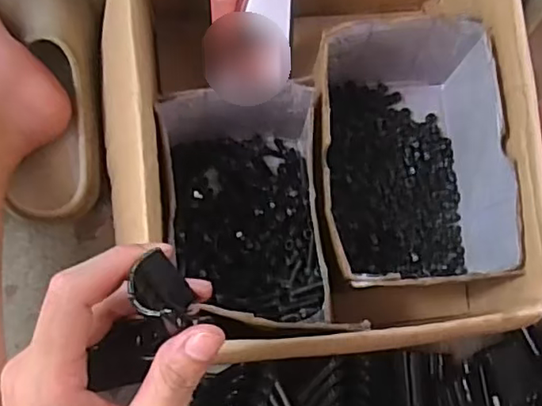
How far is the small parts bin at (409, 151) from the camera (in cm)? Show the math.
Endpoints: (421, 15), (421, 284)
Physical size ≈ 23.0 cm
Apparent size = 284 - 15 = 269 px
Focal length ≈ 590 px
Distance from the camera = focal length * physical size / apparent size = 590 * 23.0 / 269 = 50.4 cm
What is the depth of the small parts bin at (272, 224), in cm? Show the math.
Endpoints: (216, 92), (274, 336)
Physical size ≈ 21.0 cm
Apparent size = sqrt((274 - 216)^2 + (336 - 92)^2) = 251 px
Distance from the camera = focal length * physical size / apparent size = 590 * 21.0 / 251 = 49.4 cm
